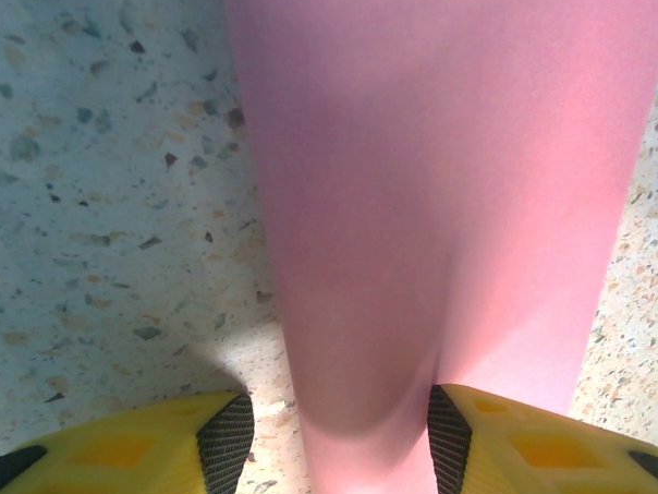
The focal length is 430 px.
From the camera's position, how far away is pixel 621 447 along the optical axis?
0.204ft

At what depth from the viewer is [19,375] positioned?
71 mm

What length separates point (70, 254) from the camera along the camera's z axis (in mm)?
65

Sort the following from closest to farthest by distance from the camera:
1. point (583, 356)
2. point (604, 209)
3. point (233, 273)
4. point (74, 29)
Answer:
point (74, 29)
point (233, 273)
point (604, 209)
point (583, 356)

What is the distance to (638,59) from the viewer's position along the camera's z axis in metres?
0.084

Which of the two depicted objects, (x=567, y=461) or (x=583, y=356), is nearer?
(x=567, y=461)

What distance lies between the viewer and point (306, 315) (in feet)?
0.270

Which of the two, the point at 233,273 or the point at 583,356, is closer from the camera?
the point at 233,273

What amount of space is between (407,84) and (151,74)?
0.129ft

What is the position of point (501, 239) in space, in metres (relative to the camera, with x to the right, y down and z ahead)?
(0.037, -0.002, 0.091)

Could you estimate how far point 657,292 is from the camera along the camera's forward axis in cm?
12.4

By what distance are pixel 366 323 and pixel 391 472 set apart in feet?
0.167

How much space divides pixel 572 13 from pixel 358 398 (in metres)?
0.086

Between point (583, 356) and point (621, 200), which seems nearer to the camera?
point (621, 200)

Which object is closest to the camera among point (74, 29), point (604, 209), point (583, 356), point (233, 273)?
point (74, 29)

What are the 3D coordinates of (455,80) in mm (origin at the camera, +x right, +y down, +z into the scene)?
(22, -28, 72)

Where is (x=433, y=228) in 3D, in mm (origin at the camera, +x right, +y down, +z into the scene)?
(20, -4, 83)

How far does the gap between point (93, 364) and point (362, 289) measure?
0.051 metres

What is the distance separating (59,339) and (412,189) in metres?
0.066

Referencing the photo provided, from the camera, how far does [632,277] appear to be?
116mm

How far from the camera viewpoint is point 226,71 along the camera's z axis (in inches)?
2.42

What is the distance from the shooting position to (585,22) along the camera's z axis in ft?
0.248
